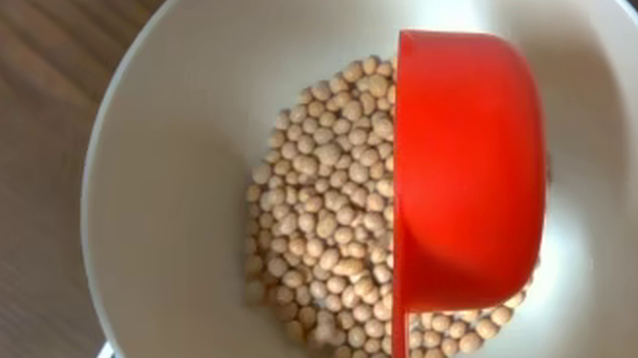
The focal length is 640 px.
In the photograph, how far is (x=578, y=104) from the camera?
7.79 inches

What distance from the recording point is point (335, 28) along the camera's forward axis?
22.6cm

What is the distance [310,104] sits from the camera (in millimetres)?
239

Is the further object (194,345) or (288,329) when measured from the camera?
(288,329)

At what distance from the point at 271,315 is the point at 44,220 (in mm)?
132

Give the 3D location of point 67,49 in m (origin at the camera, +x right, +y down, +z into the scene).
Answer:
(-0.116, -0.060, 0.316)

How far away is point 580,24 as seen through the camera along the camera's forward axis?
0.180 m

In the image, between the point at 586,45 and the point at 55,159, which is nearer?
the point at 586,45

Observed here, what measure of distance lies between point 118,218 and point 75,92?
141mm

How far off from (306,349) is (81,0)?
203 mm

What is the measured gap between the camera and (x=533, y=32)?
0.650 feet

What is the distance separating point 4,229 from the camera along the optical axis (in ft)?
0.995

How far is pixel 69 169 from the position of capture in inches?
11.94

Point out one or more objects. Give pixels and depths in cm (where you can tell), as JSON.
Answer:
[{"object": "red scoop", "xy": [464, 180]}, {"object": "bowl", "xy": [617, 261], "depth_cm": 18.2}]

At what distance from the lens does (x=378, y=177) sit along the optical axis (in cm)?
22.8

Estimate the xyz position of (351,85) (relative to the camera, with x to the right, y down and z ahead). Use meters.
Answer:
(0.013, -0.035, 0.239)

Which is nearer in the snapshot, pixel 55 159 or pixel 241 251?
pixel 241 251

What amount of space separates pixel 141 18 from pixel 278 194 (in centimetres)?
13.1
